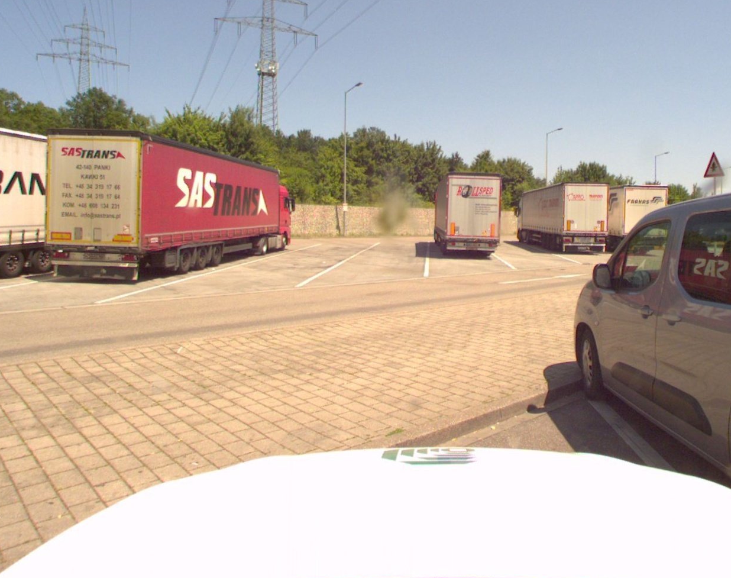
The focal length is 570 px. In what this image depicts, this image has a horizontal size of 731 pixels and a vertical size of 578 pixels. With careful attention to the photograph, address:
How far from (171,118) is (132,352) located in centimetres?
4053

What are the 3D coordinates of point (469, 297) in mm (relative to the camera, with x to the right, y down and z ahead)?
(2324, 180, 12378)

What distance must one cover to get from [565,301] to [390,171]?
4697cm

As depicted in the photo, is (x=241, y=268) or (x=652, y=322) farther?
(x=241, y=268)

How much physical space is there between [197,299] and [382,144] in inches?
1831

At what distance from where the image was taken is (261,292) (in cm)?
1500

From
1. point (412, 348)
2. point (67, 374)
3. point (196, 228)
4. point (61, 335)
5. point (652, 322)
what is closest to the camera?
point (652, 322)

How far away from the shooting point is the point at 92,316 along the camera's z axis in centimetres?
1093

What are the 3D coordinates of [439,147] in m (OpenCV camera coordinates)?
(8.28, -15.36, 61.13)

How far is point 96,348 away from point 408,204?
5065 cm

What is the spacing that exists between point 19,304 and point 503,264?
17262mm

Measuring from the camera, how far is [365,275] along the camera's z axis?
1896 centimetres

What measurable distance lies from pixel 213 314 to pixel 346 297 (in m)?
3.27

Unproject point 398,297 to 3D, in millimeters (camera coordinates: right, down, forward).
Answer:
(804, 176, 12795)

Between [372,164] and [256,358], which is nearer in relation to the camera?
[256,358]

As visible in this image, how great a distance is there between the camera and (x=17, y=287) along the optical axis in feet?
50.3

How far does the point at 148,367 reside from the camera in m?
6.18

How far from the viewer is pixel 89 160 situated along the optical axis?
15.6 meters

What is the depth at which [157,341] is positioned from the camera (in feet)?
26.7

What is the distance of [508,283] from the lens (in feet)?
52.0

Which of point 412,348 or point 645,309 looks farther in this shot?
point 412,348

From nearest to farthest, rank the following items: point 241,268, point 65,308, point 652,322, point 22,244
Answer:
point 652,322 < point 65,308 < point 22,244 < point 241,268

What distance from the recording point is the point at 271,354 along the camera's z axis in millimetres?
6624
